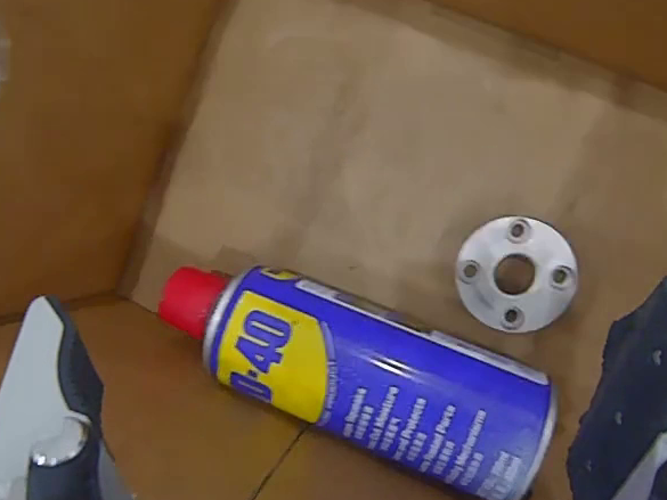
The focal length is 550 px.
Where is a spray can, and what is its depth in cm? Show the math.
Position in the image: (371, 400)
Edge pixels: (207, 316), (547, 450)
Apparent size = sqrt((547 - 207)**2 + (450 - 316)**2) = 365 px
Actual size ~ 16.3 cm
Depth = focal length * actual size / apparent size = 550 * 16.3 / 365 = 24.6 cm
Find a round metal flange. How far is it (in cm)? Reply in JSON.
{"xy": [518, 273], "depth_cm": 27.4}
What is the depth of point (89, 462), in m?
0.09
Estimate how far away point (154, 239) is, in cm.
32.7
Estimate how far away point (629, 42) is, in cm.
22.4
